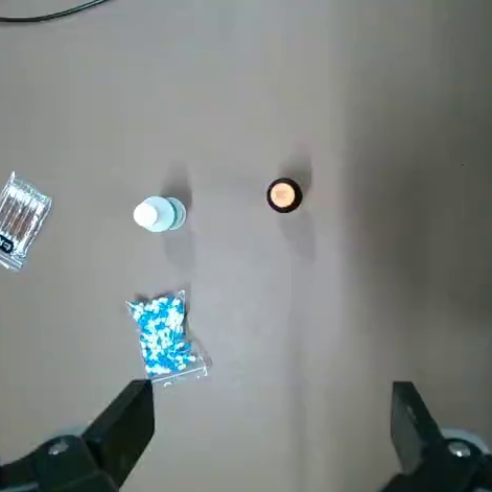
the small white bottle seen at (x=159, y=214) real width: 4 cm
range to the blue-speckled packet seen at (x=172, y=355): 61 cm
